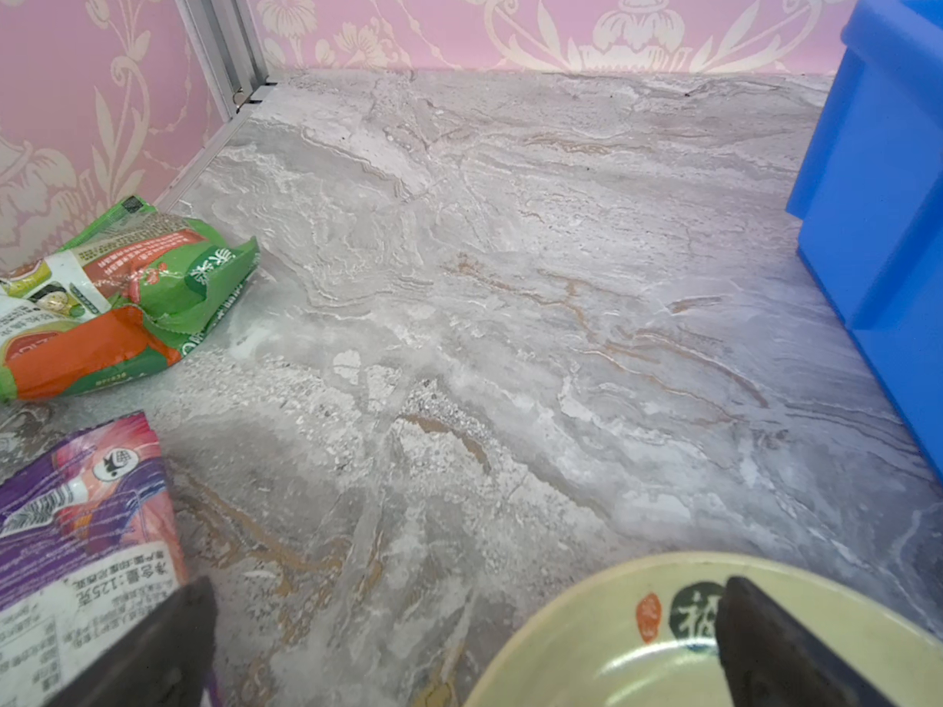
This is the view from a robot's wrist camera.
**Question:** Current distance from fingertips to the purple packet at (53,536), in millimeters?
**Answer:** 119

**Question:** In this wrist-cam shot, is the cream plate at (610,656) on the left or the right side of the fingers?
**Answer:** right

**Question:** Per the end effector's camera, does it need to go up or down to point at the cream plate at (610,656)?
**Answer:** down

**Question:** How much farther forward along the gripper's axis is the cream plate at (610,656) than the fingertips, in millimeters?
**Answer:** 20

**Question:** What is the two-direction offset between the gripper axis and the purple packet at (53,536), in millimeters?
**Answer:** 110 left and 26 down

